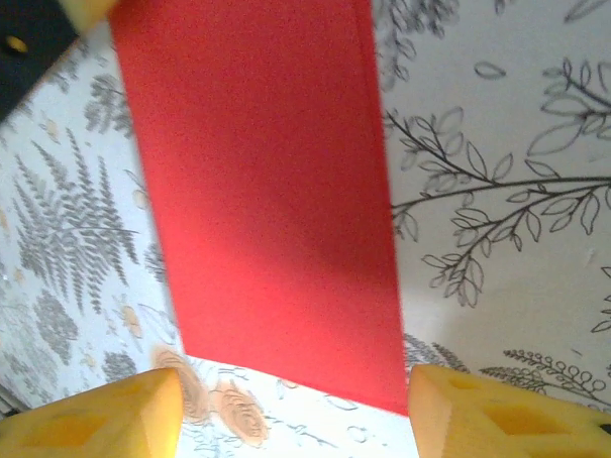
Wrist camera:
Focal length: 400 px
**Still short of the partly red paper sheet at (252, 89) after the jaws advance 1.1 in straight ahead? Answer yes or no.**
yes

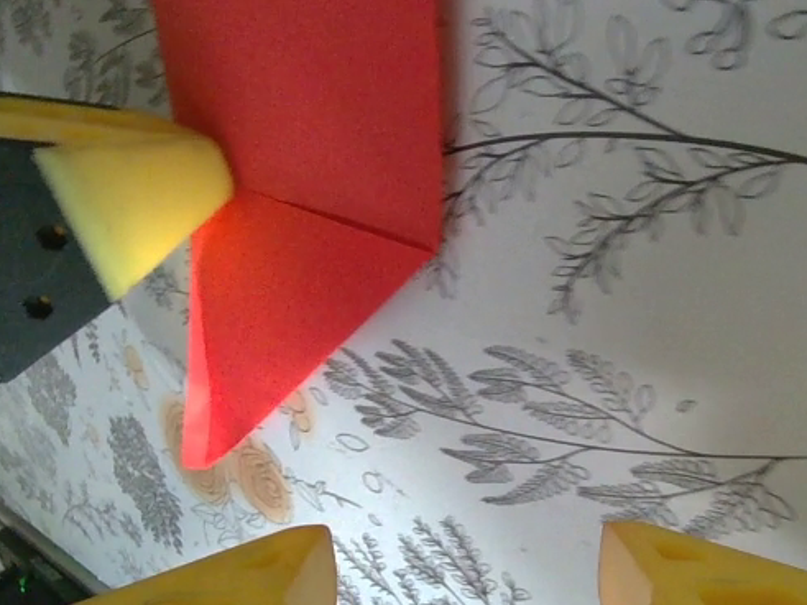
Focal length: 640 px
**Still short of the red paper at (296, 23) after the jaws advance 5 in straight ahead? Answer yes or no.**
no

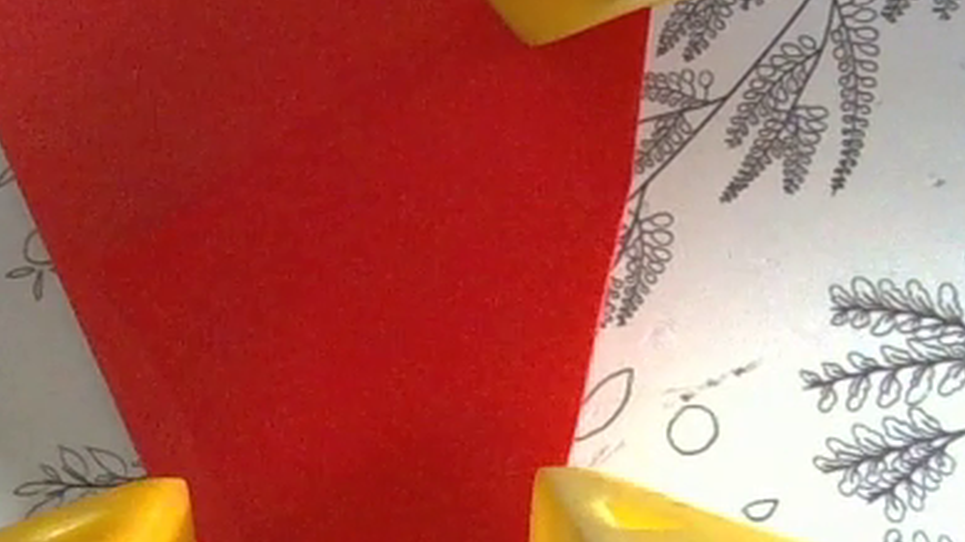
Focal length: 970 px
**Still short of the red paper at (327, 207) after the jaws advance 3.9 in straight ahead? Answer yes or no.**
no

